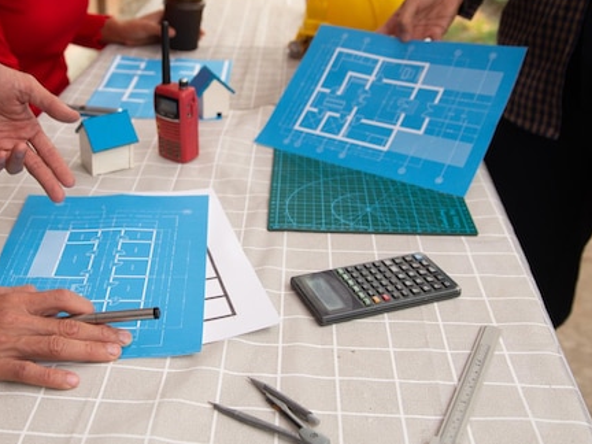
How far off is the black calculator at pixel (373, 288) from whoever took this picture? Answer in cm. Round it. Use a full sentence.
From the lens, the black calculator at pixel (373, 288) is about 88 cm away.

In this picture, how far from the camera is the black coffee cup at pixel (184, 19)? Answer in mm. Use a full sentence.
The black coffee cup at pixel (184, 19) sits 1460 mm from the camera.

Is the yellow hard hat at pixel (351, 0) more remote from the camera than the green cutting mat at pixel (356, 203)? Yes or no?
yes

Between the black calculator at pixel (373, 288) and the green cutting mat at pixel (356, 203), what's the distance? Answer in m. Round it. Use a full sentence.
The direct distance between the black calculator at pixel (373, 288) and the green cutting mat at pixel (356, 203) works out to 0.16 m.

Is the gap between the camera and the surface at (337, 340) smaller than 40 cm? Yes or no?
no

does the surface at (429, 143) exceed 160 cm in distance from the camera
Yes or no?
no

